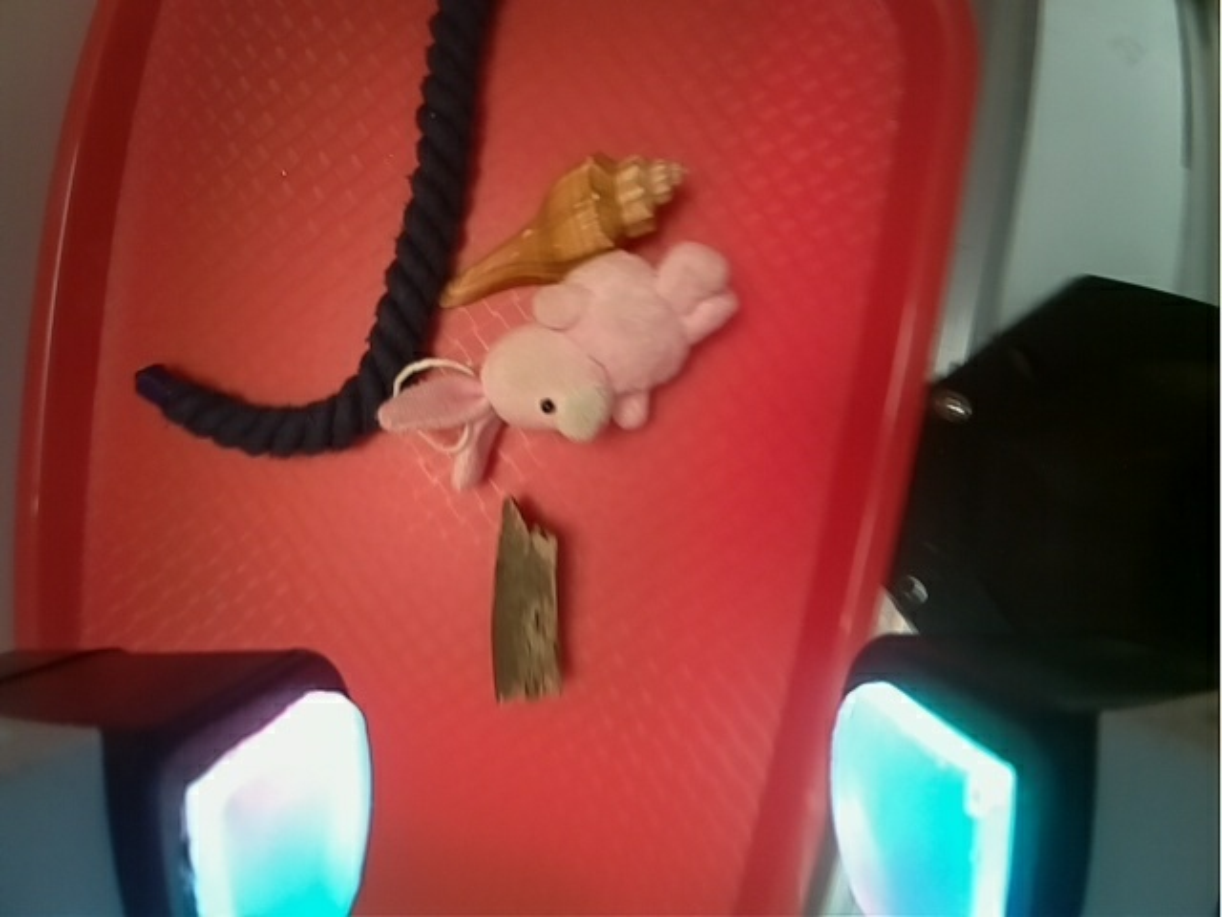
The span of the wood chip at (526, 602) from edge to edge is 0.02 metres.
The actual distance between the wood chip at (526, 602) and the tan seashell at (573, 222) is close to 0.12 metres.
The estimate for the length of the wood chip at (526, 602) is 0.06 metres.
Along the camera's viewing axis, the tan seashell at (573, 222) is 0.18 metres out.
